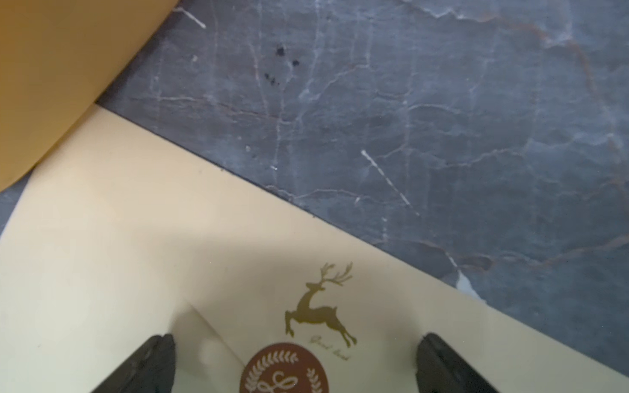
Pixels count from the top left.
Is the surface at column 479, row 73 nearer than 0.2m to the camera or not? Yes.
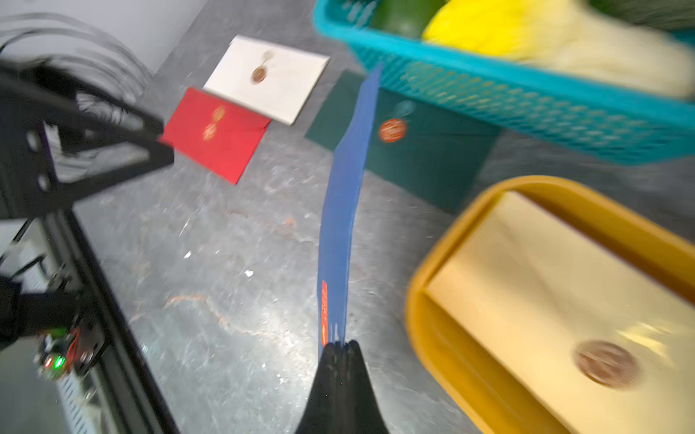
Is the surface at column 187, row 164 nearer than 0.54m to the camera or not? Yes.
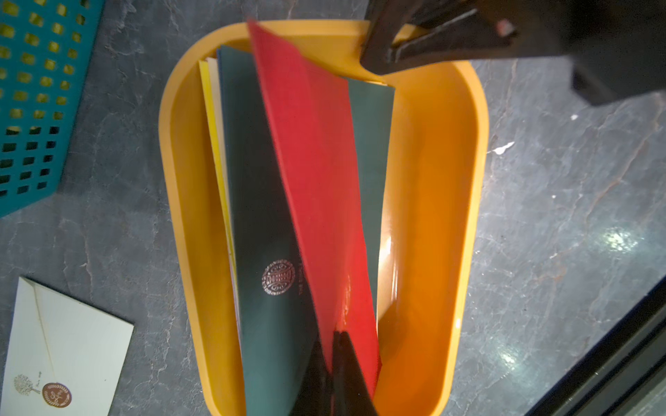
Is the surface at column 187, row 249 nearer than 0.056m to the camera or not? No.
